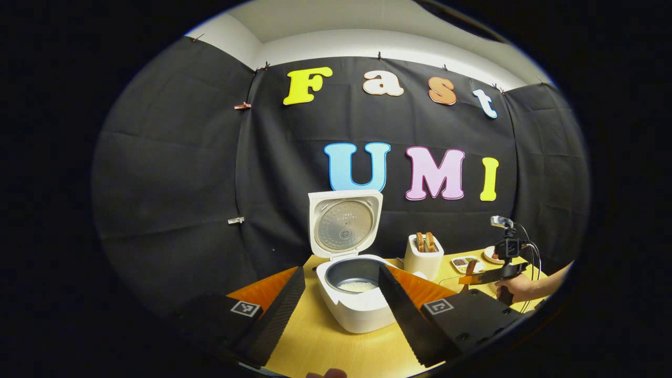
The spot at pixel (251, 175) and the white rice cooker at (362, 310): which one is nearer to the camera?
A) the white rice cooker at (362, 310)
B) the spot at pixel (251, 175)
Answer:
A
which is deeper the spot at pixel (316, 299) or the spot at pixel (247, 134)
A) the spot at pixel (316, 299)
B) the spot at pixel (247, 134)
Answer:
B
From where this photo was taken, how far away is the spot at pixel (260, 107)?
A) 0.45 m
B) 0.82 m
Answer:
B
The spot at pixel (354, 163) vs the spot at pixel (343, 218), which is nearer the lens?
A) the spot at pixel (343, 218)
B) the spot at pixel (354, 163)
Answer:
A
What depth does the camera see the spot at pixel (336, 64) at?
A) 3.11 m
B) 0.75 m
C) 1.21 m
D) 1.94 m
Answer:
B
